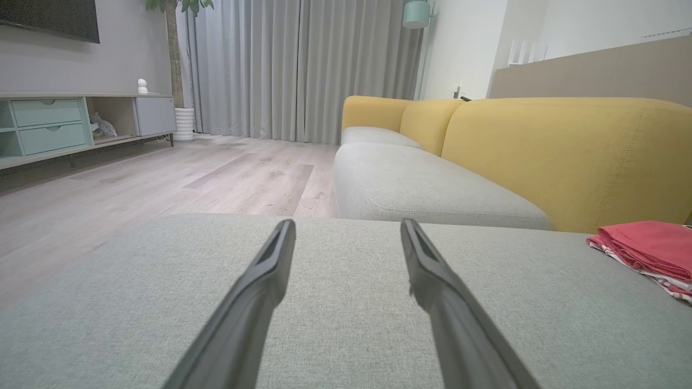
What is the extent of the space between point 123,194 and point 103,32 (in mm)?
1667

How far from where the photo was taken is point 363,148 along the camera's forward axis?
135.3 cm

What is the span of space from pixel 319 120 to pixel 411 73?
1371 mm

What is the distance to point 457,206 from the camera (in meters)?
0.699

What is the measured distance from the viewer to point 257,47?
330.8cm

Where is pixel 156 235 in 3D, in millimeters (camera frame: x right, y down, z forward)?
(-282, 44, 386)

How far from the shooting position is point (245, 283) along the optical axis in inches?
2.88

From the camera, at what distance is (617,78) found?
0.897 m

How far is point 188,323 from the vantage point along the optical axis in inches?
9.14

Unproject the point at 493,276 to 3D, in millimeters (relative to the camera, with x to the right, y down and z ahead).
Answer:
(184, 88, 326)

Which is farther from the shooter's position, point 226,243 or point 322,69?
point 322,69

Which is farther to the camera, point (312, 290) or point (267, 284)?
point (312, 290)

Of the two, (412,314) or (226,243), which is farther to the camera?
(226,243)

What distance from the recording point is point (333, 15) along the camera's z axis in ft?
10.482

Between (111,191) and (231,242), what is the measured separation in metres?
1.590

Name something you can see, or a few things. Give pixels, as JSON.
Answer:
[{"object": "cabinet", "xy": [48, 127]}]

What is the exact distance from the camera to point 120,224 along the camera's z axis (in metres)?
1.112

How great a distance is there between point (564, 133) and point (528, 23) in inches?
53.16
